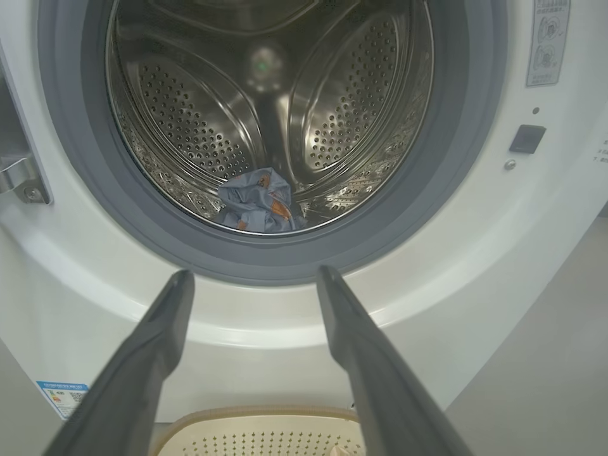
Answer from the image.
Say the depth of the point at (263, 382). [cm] It's about 39.2 cm away.
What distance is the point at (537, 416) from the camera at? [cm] The camera is 56.8 cm from the point at (537, 416).
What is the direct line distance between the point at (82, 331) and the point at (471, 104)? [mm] About 403 mm apart.
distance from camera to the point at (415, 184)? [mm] The camera is 286 mm from the point at (415, 184).
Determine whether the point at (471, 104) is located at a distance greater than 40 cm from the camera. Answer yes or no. no
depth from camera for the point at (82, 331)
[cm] 29.8 cm from the camera.
